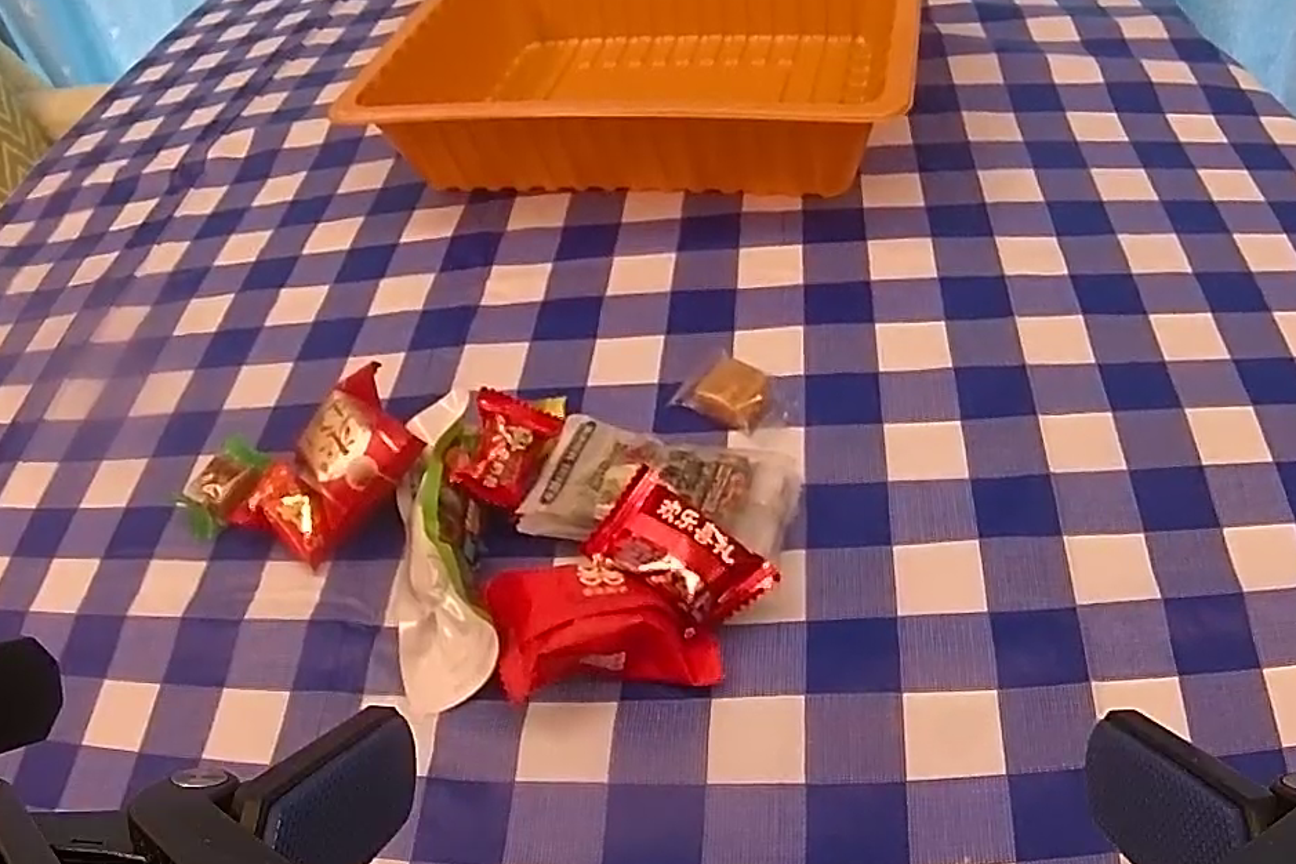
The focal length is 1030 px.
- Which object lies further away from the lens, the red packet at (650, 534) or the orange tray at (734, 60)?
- The orange tray
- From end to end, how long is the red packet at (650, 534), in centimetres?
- 5.0 centimetres
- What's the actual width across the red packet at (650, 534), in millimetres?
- 28 millimetres
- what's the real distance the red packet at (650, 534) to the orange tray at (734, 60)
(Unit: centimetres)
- 35.9 centimetres
